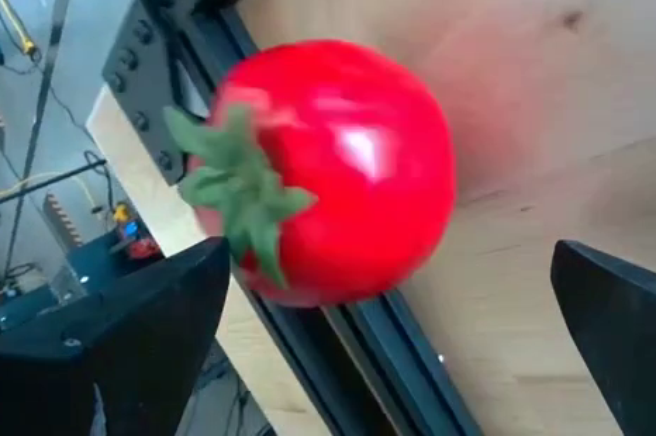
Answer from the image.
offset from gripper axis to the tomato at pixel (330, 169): Left 1.3 centimetres, up 2.7 centimetres
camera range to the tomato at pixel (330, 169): 9.4 centimetres
